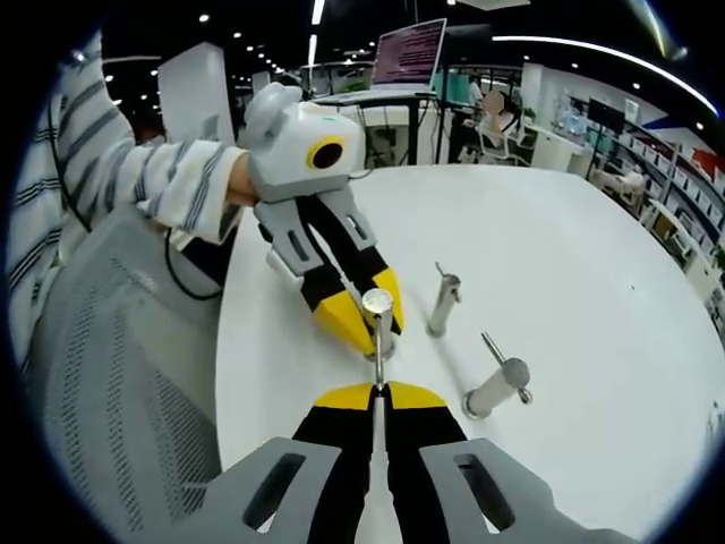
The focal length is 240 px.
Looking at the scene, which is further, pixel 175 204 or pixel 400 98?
pixel 400 98

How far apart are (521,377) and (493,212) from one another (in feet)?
1.075

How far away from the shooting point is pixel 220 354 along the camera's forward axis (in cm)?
18.2

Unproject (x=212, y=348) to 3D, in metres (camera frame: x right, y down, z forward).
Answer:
(-0.168, 0.074, 0.200)

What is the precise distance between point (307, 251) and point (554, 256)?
334 mm

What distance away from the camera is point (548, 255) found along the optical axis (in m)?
0.281

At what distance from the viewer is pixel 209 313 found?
0.217 metres

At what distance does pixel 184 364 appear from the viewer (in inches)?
6.42

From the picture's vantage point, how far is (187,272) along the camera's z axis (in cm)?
20.5

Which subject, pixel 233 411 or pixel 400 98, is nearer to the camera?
pixel 233 411

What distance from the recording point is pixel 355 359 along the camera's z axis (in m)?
0.186

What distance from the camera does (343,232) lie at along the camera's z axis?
0.185m

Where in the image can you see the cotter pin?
[378, 364]

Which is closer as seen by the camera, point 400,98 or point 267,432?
point 267,432

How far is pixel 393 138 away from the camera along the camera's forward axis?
2144 mm

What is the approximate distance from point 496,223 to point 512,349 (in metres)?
0.221

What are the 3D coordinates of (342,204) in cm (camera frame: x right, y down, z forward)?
(-2.6, -6.0, 19.0)

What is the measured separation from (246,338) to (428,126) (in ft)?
6.871
